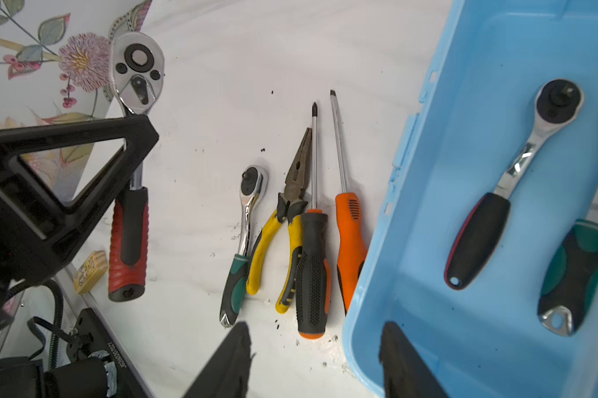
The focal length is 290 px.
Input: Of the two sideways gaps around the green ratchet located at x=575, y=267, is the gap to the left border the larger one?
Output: yes
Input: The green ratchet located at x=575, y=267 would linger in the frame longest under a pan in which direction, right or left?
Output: right
